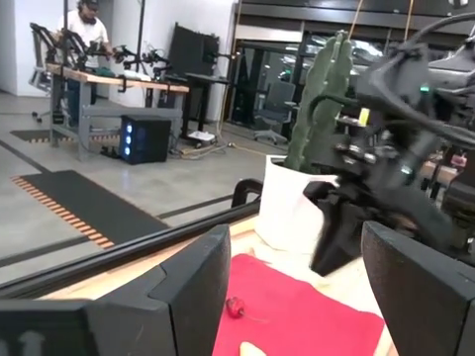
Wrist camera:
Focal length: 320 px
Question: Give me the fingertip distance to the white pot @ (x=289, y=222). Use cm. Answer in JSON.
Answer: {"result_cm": 43.9}

